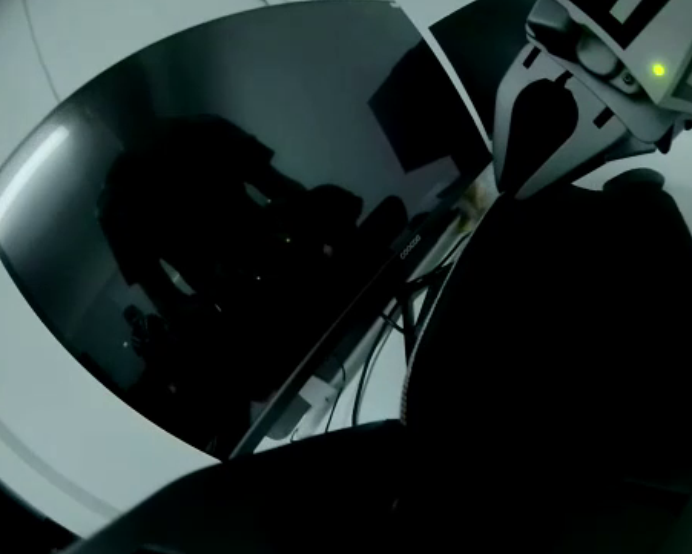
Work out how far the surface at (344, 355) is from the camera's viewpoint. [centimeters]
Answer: Seen from the camera, the surface at (344, 355) lies at a depth of 35 centimeters.
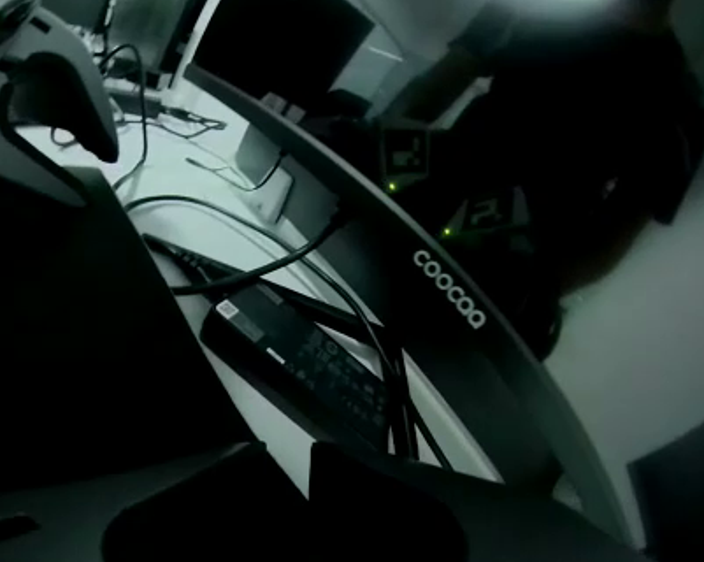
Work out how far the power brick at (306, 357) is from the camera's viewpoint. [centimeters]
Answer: Seen from the camera, the power brick at (306, 357) lies at a depth of 15 centimeters.
